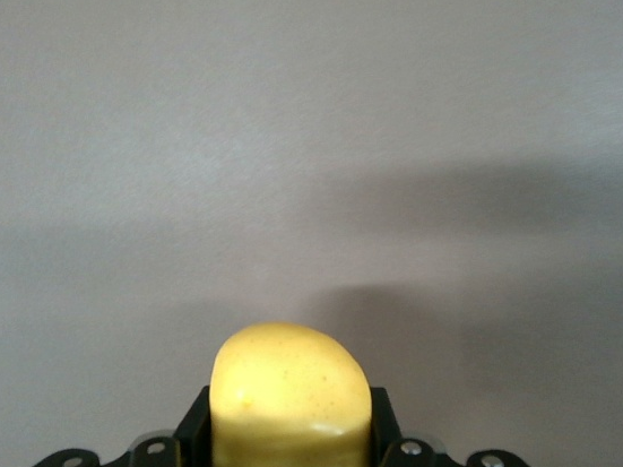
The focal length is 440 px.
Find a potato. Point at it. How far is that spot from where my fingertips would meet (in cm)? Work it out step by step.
Where the fingertips would meet: at (294, 428), depth ~ 16.4 cm
Potato: at (287, 422), depth ~ 12.7 cm
Forward = object depth - fingertip depth = 12.7 - 16.4 = -3.7 cm
Right of the fingertips ~ 0.0 cm
Down from the fingertips ~ -1.6 cm
Straight-line distance = sqrt(forward**2 + right**2 + down**2) = sqrt((-3.7)**2 + 0.0**2 + (-1.6)**2) = 4.0 cm
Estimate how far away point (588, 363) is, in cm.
21.1
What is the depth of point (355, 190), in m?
0.212
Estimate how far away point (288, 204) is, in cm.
21.7
